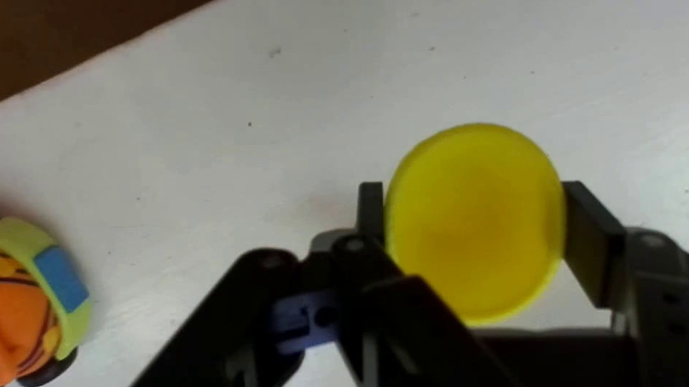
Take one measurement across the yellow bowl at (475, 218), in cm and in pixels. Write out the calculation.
Physical size ≈ 5.7 cm
Edge pixels: (406, 155), (552, 278)
Size in pixels = √((552 - 406)² + (278 - 155)²) = 191 px
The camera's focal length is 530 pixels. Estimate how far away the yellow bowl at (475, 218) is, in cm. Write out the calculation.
Depth = focal length · physical size / size in pixels = 530 · 5.7 / 191 = 15.8 cm
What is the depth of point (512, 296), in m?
0.16
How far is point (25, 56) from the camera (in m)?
1.17
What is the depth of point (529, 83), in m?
0.24
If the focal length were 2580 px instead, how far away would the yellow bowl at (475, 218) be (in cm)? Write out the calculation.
Depth = focal length · physical size / size in pixels = 2580 · 5.7 / 191 = 77.0 cm
